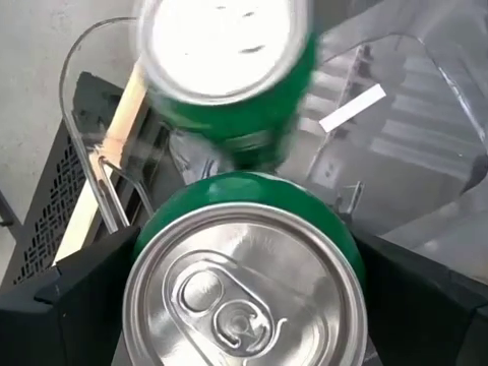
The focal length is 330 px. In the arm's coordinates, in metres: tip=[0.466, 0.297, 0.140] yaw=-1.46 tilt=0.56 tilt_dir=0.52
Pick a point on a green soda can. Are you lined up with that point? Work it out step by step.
Green soda can: at (240, 295)
Spot straight below the gripper: (243, 243)
Error right in the picture ≈ 0.005 m
Error up in the picture ≈ -0.012 m
Picture right, in the arm's axes = (cos(yaw), sin(yaw)) = (cos(-1.46), sin(-1.46)) = (0.111, -0.994)
Picture up, in the arm's axes = (-sin(yaw), cos(yaw)) = (0.994, 0.111)
Move = error right * picture right + error up * picture up = 0.005 * (0.111, -0.994) + (-0.012) * (0.994, 0.111) = (-0.011, -0.006) m
Goal = tip + move = (0.466, 0.297) + (-0.011, -0.006) = (0.455, 0.291) m
Distance to move = sqrt((-0.011)^2 + (-0.006)^2) = 0.013 m
Lined up (within 0.02 m)? 0.013 < 0.02, so yes
